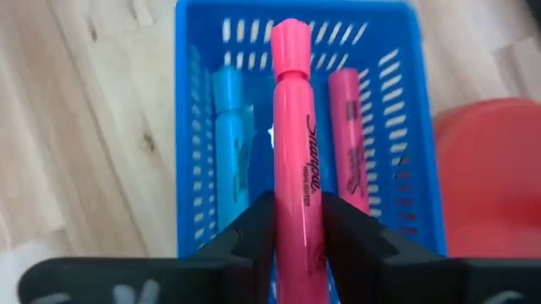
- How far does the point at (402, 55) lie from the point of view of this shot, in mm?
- 136 millimeters
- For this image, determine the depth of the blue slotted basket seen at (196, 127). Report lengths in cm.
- 12.6 centimeters
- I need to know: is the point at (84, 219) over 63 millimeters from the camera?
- yes
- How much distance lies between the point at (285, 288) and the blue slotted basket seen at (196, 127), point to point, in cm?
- 7.8 centimeters
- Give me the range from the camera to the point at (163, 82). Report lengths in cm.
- 16.8 centimeters
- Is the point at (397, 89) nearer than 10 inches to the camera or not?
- yes
